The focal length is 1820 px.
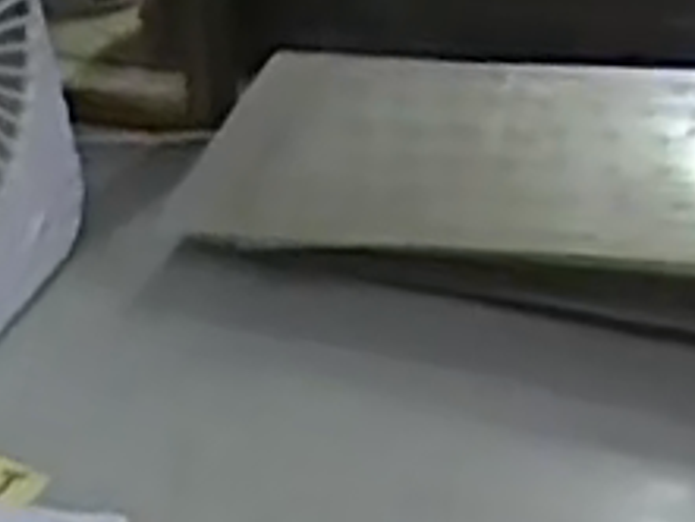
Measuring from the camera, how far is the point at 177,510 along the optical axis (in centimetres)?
57.5

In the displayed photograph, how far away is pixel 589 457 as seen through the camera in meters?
0.584

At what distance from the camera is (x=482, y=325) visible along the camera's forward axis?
647mm

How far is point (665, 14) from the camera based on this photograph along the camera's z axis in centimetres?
80.3

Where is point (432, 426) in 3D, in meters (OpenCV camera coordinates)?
(0.028, 0.054, 0.610)

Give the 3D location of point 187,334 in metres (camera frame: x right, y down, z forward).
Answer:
(-0.058, 0.027, 0.663)

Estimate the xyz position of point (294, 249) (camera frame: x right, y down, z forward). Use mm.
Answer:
(-19, -4, 658)

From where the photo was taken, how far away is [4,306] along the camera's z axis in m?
0.645

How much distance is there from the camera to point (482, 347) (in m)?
0.641

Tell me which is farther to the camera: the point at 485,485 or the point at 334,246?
the point at 334,246

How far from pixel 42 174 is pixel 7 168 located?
28 mm

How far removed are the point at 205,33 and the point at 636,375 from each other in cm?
30.5

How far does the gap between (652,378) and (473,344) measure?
6.4cm

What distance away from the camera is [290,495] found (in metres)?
0.589

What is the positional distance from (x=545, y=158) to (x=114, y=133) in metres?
0.241

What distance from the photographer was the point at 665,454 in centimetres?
58.1

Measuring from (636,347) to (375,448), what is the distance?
0.322 ft

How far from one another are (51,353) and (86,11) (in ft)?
1.192

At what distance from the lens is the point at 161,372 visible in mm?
638
